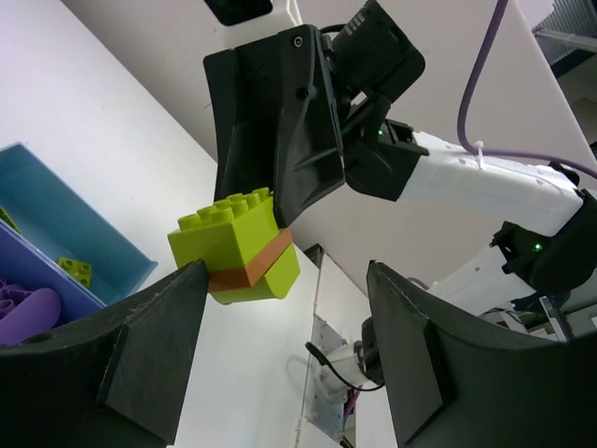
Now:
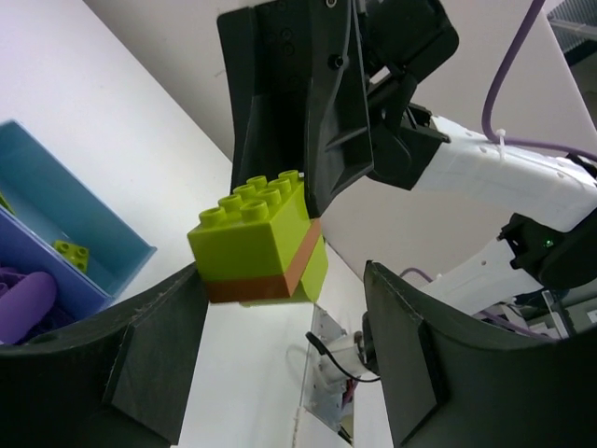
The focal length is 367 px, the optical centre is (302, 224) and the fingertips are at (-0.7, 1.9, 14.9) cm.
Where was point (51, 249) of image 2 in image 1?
[56, 266]
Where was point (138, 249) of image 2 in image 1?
[139, 264]
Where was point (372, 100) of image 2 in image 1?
[355, 120]
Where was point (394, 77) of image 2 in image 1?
[370, 99]
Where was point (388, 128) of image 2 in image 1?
[367, 145]
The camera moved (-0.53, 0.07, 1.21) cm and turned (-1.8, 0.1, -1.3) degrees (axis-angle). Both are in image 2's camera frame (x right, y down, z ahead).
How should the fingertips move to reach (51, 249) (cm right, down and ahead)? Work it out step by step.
In image 1: (56, 266)
Lens distortion: small
With the camera's turn undone = (56, 266) rotated by (1.8, -0.1, 1.3) degrees = (55, 249)
Shift in x = 55 - 51 = 4 px, too small to triangulate
Depth ≈ 28.8 cm
Right of the camera ≈ -19.9 cm
Down from the camera ≈ 2.0 cm
Offset = (right, down, depth) - fingertips = (-19.9, 2.0, 28.8) - (-0.7, 1.9, 14.9) = (-19.2, 0.1, 13.9) cm
Would the fingertips close on that exact spot? no
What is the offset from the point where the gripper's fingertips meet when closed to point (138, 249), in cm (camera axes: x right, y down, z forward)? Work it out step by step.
In image 1: (139, 264)
Lens distortion: small
With the camera's turn undone = (139, 264) rotated by (1.8, -0.1, 1.3) degrees = (138, 249)
Shift in x = 138 - 138 = 0 px, too small to triangulate
Depth ≈ 36.8 cm
Right of the camera = (x - centre x) × depth / focal length = (138 - 302) × 36.8 / 367 = -16.4 cm
Down from the camera = (y - centre y) × depth / focal length = (249 - 224) × 36.8 / 367 = 2.5 cm
Offset = (right, down, depth) - fingertips = (-16.4, 2.5, 36.8) - (-0.7, 1.9, 14.9) = (-15.7, 0.6, 21.9) cm
Would the fingertips close on that exact spot? no
